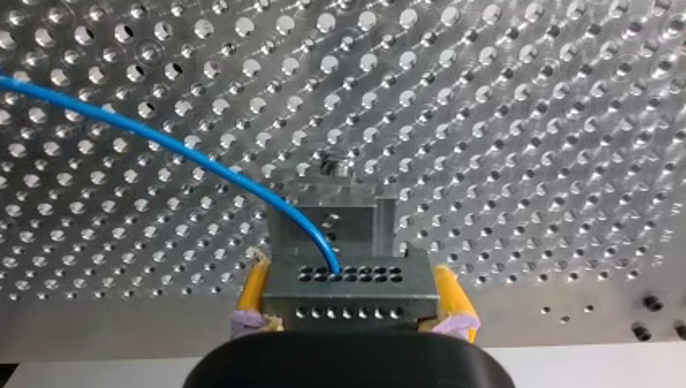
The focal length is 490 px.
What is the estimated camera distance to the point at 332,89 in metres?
0.258

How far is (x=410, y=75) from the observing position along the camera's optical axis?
0.253 metres

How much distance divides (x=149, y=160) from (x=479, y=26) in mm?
194

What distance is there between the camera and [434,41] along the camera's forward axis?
9.61 inches

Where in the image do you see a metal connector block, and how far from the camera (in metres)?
[348,283], 0.116 metres

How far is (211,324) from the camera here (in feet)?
1.159

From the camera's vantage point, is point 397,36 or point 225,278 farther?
point 225,278

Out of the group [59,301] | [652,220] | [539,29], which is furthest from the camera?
[59,301]

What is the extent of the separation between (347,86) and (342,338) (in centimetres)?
19.4

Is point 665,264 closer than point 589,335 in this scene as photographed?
Yes

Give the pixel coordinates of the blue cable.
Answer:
(160,141)

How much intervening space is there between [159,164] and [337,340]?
231 mm

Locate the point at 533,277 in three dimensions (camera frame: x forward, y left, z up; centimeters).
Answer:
(32.8, -12.6, -4.7)

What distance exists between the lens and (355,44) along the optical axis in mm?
245

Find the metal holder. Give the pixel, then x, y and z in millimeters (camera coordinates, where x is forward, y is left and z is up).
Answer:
[332, 222], at (149, 4, -4)

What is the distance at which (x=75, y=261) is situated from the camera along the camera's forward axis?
322 millimetres

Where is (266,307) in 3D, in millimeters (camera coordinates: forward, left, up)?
(113, 18, -23)

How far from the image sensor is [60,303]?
0.343m

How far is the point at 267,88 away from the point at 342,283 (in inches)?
6.64

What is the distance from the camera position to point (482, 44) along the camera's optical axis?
0.803 feet
